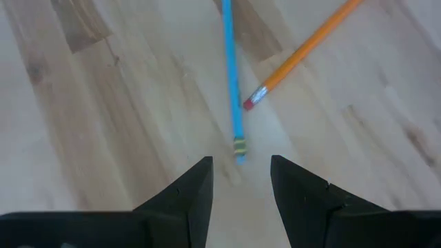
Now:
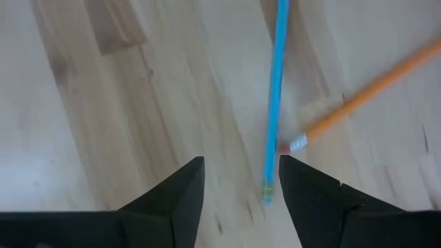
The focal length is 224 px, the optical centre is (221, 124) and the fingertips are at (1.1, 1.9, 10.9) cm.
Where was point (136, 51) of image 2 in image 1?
[103, 44]
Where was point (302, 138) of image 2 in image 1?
[262, 90]
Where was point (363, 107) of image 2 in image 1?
[315, 54]
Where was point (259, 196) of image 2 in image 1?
[232, 156]
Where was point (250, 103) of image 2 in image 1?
[209, 69]
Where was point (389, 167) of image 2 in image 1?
[354, 106]
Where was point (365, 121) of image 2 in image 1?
[320, 66]
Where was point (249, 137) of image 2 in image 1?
[213, 98]
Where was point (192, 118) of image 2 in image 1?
[158, 92]
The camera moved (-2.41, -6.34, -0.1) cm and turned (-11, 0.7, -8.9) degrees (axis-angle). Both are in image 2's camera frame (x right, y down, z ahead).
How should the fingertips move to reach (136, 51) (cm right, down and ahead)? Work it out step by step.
Match in image 1: (103, 44)
Lens distortion: small
Corrected for the turn = (103, 44) rotated by (11, -0.7, 8.9) degrees = (106, -30)
Parallax in y = -30 - 51 = -81 px
Pixels from centre = -30 - 124 = -154 px
Depth = (focal length · move down - pixels from centre · move ahead) / parallax = (224 · (-6.34) - (-154) · (-0.1)) / (-81) = (-1420.16 - 15.4) / (-81) = -1435.56 / (-81) = 17.7 cm
Right of the camera = (x - centre x) · depth / focal length = (136 - 221) · 17.7 / 224 = -6.7 cm
Down from the camera = (y - centre y) · depth / focal length = (51 - 124) · 17.7 / 224 = -5.8 cm
From the fingertips = (right, down, depth) - fingertips = (-6.7, -5.8, 17.7) - (1.1, 1.9, 10.9) = (-7.8, -7.7, 6.8) cm
Would closing now pinch that exact spot? no
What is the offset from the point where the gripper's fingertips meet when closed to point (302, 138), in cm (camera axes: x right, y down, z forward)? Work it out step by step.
Match in image 1: (262, 90)
Lens distortion: small
Corrected for the turn = (262, 90) rotated by (11, -0.7, 8.9) degrees = (269, 51)
Parallax in y = 51 - 138 = -87 px
Pixels from centre = 51 - 124 = -73 px
Depth = (focal length · move down - pixels from centre · move ahead) / parallax = (224 · (-6.34) - (-73) · (-0.1)) / (-87) = (-1420.16 - 7.3) / (-87) = -1427.46 / (-87) = 16.4 cm
Right of the camera = (x - centre x) · depth / focal length = (302 - 221) · 16.4 / 224 = 5.9 cm
Down from the camera = (y - centre y) · depth / focal length = (138 - 124) · 16.4 / 224 = 1.0 cm
From the fingertips = (right, down, depth) - fingertips = (5.9, 1.0, 16.4) - (1.1, 1.9, 10.9) = (4.8, -0.9, 5.5) cm
Would closing now pinch that exact spot? no
